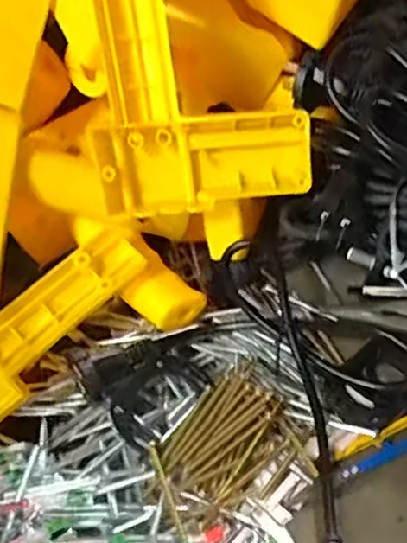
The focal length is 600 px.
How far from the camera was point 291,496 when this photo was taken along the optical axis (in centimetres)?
29.5

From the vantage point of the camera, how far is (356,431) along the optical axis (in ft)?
1.009

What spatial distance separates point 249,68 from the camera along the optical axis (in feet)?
1.296

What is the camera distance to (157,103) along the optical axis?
344mm

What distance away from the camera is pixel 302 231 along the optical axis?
1.210 ft

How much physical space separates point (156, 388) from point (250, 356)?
0.058m

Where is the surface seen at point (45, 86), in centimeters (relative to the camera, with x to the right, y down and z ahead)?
(-9.1, -10.7, 41.4)

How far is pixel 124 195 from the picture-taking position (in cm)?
36.0

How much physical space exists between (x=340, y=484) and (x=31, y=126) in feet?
0.952

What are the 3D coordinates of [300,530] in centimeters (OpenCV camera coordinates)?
(4.8, 13.1, 28.2)

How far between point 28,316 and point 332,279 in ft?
0.622

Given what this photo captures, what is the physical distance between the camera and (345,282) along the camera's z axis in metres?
0.393

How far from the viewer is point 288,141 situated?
1.165 ft

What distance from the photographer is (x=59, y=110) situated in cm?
42.0

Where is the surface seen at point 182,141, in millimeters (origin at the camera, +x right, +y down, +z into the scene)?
(-9, -68, 356)

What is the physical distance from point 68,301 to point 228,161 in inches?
4.81

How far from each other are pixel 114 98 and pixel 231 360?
0.151 metres
